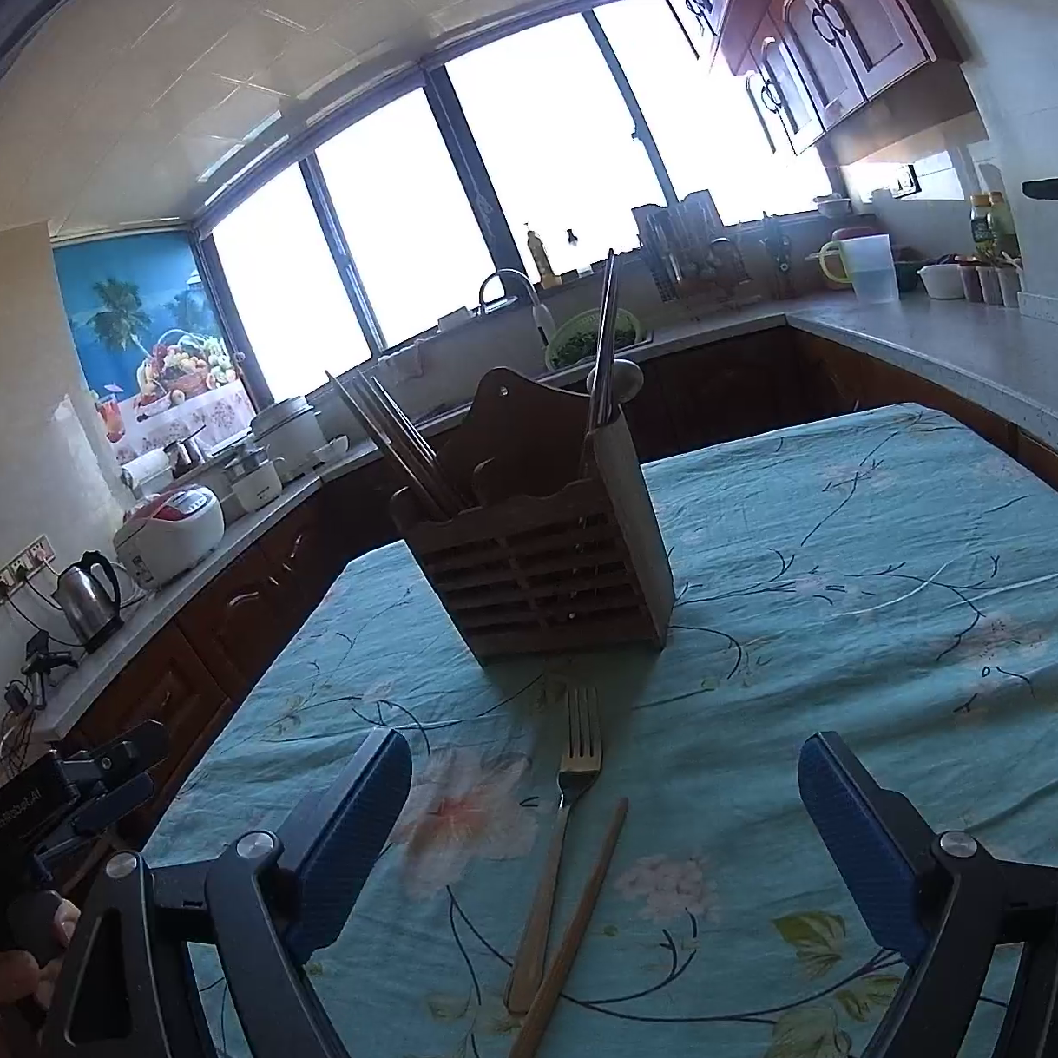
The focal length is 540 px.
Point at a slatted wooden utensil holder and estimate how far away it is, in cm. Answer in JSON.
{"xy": [557, 561], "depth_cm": 31.0}
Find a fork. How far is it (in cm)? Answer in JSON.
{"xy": [581, 757], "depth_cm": 26.6}
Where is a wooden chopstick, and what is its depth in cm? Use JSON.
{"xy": [534, 1027], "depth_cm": 14.5}
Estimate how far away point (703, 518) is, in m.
0.446
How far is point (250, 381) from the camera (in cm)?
195.2
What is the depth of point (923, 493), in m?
0.359
